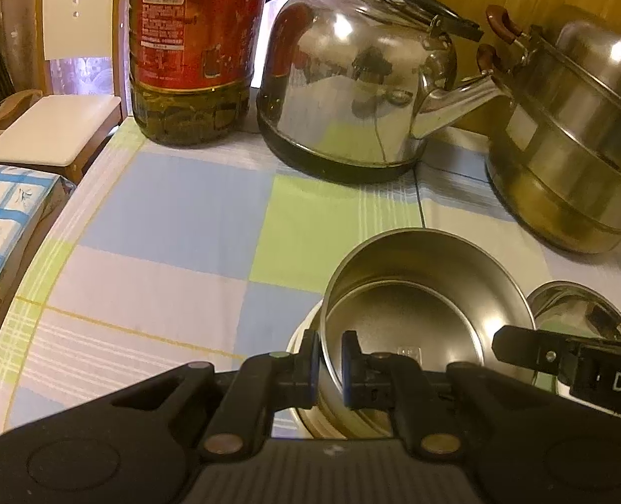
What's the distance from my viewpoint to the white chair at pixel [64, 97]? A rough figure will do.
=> Approximately 104 cm.
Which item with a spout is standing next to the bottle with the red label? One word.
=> kettle
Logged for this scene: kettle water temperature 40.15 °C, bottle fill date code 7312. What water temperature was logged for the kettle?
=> The kettle water was logged at 40.15 °C.
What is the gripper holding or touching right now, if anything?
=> the rim of a steel pot
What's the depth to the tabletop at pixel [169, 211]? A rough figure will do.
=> About 35 cm from the camera.
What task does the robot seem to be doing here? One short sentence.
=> It seems to be picking up or placing an open metal pot on the table.
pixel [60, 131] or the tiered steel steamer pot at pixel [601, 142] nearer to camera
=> It's the tiered steel steamer pot at pixel [601, 142].
